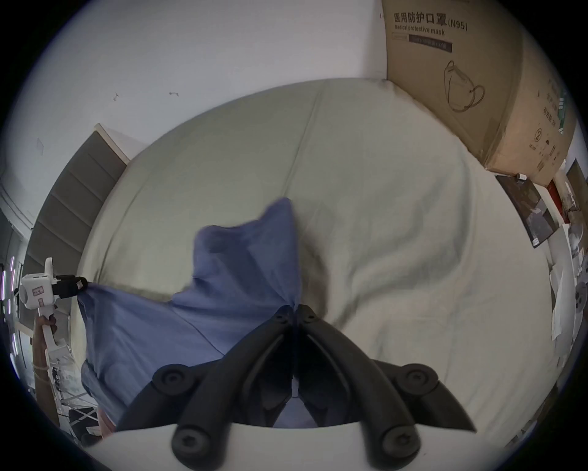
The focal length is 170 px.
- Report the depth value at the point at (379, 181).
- around 20.6 centimetres
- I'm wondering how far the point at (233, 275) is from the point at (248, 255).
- around 2.8 centimetres
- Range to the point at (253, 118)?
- around 38.6 centimetres
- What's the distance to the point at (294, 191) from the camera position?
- around 22.5 centimetres
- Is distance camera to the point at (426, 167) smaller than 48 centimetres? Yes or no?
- yes
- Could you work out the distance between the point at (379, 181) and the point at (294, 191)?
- around 11.6 centimetres
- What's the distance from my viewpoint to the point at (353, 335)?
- around 13.6 centimetres
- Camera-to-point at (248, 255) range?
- around 18.9 centimetres
